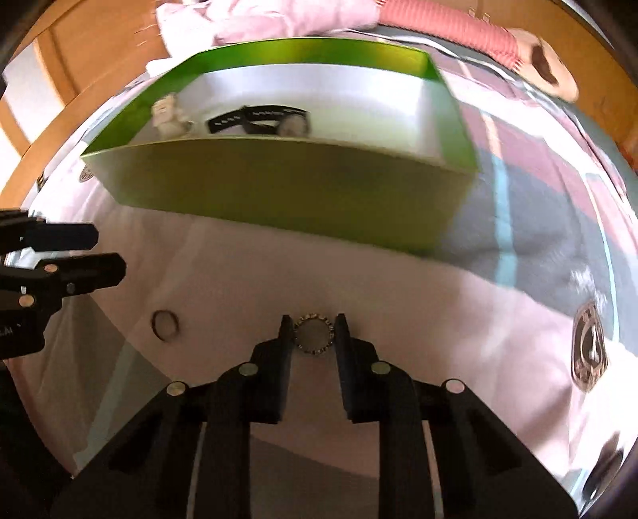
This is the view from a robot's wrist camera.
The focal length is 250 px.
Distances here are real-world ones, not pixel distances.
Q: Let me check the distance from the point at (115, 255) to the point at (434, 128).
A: 8.7 in
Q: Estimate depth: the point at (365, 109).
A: 8.4 in
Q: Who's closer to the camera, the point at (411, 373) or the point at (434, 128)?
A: the point at (411, 373)
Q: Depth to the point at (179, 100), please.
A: 8.2 in
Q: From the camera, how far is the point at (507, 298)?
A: 4.8 in
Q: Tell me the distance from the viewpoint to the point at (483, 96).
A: 10.1 in
